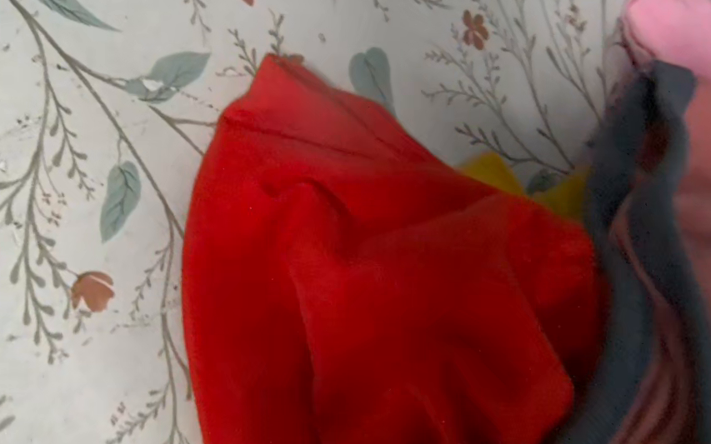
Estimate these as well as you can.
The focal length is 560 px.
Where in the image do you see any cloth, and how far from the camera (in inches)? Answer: (369, 311), 6.0 inches
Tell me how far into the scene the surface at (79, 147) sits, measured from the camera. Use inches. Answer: 6.2 inches
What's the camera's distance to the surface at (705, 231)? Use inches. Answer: 7.4 inches
